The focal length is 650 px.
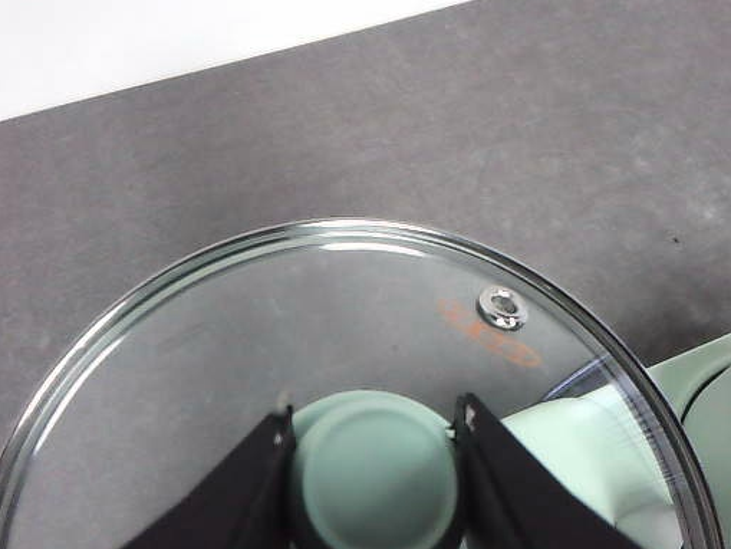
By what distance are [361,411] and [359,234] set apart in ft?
0.228

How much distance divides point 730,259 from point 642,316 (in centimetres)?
8.7

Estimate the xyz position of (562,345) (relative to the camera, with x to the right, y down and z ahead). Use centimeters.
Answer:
(4.8, 1.7, 16.0)

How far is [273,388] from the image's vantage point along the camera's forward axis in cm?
15.9

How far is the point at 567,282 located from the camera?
0.450m

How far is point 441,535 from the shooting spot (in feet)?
0.324

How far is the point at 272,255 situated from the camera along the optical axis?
0.164 meters

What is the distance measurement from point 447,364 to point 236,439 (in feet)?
0.181

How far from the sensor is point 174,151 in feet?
1.626

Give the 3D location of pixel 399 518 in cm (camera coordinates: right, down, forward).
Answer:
(0.5, 3.7, 9.9)

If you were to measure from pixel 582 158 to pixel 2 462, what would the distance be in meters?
0.458

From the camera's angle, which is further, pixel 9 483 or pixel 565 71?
pixel 565 71

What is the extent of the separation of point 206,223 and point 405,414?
37.9 cm

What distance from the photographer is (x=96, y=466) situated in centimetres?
33.9

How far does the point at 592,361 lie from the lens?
158 mm

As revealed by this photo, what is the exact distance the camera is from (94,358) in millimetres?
150

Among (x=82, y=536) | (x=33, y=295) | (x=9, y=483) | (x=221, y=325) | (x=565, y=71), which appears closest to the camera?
(x=9, y=483)

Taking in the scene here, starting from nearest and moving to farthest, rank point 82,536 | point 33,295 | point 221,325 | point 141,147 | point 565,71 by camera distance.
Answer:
point 221,325 → point 82,536 → point 33,295 → point 141,147 → point 565,71

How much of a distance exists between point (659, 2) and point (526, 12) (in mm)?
128

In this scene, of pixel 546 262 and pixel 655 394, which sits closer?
pixel 655 394

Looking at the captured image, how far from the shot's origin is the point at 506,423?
0.157 m

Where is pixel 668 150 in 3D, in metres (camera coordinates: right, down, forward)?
(0.239, -0.098, 0.512)

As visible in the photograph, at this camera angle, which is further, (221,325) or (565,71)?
(565,71)
